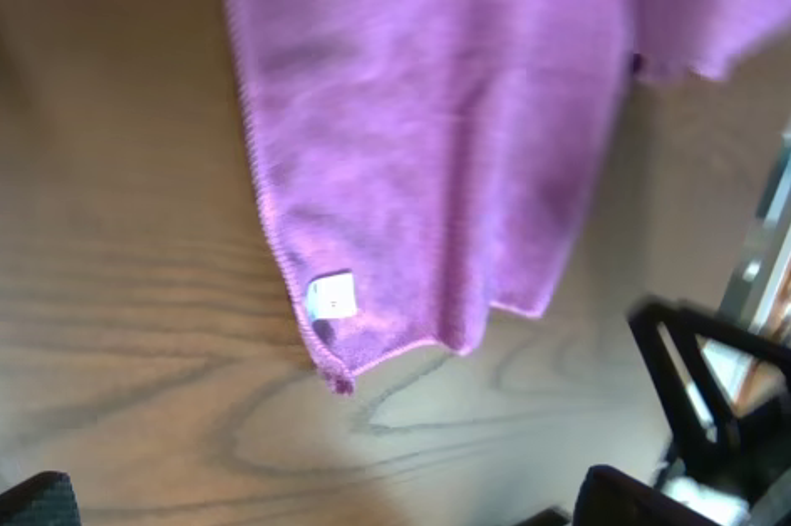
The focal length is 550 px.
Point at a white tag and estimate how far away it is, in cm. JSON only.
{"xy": [332, 290], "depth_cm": 25.8}
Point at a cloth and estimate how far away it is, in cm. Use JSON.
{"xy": [429, 103], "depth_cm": 26.0}
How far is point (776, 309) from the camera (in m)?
0.997
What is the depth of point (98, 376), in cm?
20.3
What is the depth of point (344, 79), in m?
0.227
